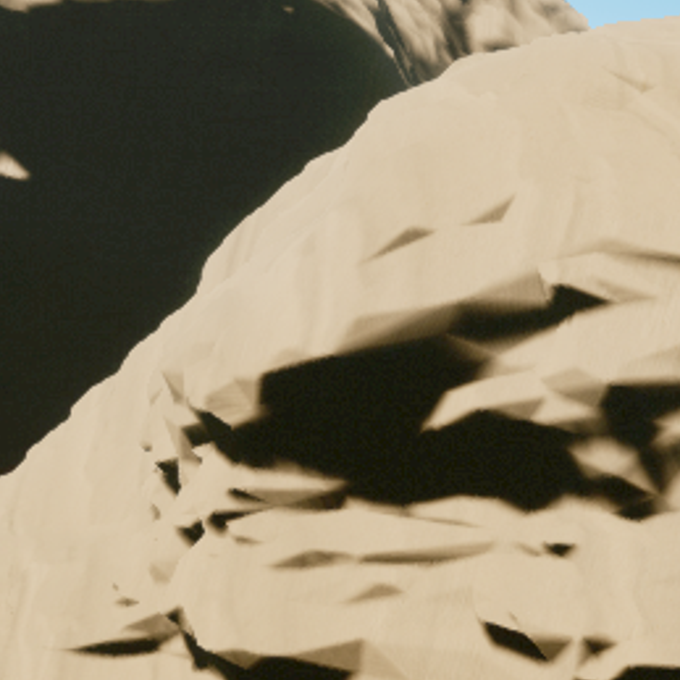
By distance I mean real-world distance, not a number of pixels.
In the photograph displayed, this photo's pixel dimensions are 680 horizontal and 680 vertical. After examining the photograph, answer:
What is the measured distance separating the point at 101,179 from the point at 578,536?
43.3 m

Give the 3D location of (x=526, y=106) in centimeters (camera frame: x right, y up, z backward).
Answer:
(313, 389, -1345)

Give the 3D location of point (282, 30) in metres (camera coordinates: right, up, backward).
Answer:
(-3.15, 19.54, -54.03)

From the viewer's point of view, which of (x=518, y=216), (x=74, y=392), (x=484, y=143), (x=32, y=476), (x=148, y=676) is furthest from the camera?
(x=74, y=392)

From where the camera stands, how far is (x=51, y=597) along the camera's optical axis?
20726mm

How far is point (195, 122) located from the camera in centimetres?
5385

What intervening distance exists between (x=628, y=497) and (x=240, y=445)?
265 inches

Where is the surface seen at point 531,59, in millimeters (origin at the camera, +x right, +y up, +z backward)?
(3549, 5173, -14815)

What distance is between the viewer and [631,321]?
36.4ft

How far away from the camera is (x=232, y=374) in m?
14.6

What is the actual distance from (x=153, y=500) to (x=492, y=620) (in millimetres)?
9726

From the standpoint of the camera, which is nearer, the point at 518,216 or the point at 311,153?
the point at 518,216

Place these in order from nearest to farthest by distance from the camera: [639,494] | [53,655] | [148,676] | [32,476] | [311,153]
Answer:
[639,494] → [148,676] → [53,655] → [32,476] → [311,153]

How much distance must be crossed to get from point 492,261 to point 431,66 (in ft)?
206

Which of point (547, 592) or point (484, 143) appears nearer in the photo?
point (547, 592)

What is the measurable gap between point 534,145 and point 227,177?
4339 cm

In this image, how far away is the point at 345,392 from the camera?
13.5 meters

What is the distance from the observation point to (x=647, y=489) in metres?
11.5

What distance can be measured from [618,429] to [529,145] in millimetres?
4657

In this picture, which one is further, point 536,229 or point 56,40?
point 56,40

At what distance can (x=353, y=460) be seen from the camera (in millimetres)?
14024

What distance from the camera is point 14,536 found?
24632 mm

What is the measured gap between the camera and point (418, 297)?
12.5m
